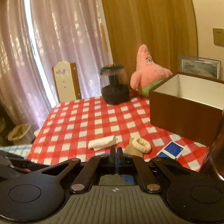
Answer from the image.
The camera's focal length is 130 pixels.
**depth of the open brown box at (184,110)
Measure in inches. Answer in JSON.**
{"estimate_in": 11.1}

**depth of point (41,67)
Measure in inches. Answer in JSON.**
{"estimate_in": 51.8}

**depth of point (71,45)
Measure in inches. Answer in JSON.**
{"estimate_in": 49.6}

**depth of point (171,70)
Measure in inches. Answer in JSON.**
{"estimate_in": 24.7}

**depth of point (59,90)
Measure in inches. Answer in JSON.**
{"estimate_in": 46.5}

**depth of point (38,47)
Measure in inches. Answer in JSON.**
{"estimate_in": 47.1}

